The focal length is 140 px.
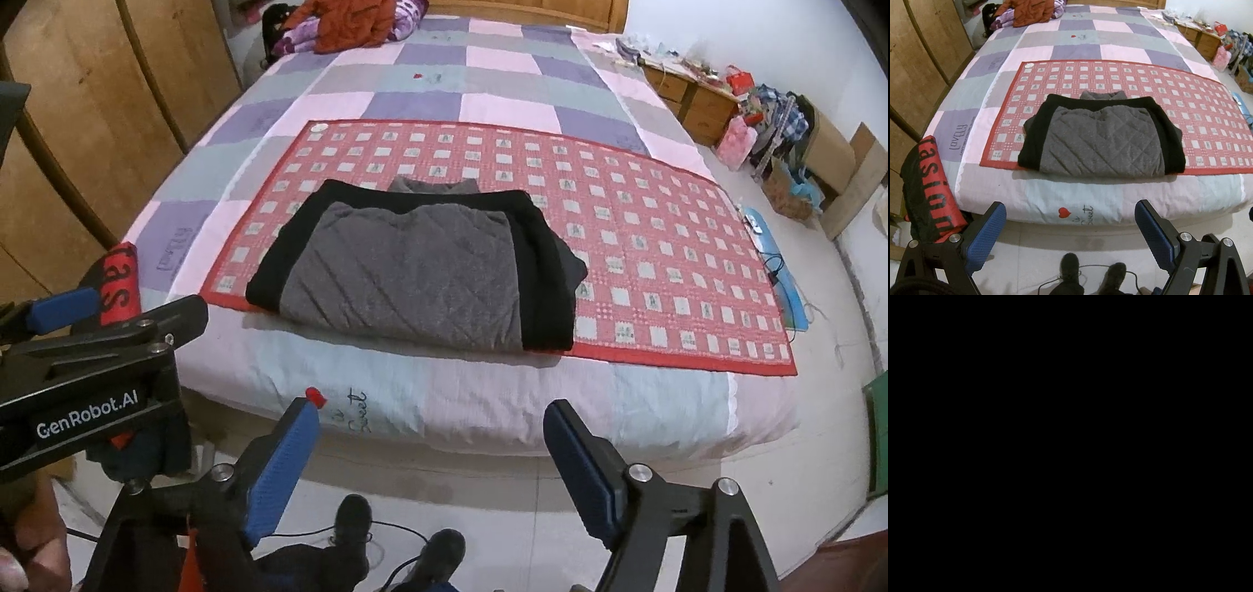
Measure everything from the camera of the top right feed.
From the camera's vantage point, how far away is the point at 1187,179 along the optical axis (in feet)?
1.07

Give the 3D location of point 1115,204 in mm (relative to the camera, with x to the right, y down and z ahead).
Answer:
(123, 141, 343)

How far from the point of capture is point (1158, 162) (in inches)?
13.27

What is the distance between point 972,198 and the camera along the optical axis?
0.37 metres

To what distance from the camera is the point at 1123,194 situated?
1.136ft

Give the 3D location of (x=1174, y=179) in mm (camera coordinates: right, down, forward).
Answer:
(316, 85, 334)

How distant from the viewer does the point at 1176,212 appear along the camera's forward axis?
31.1 centimetres

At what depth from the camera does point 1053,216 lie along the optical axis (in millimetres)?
355

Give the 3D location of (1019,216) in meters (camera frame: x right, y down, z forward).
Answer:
(-0.140, 0.189, 0.367)

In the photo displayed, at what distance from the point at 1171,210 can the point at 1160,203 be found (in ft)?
0.17

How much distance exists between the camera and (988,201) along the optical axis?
1.210 ft

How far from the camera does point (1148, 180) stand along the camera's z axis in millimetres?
347

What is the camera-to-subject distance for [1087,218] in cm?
35.2
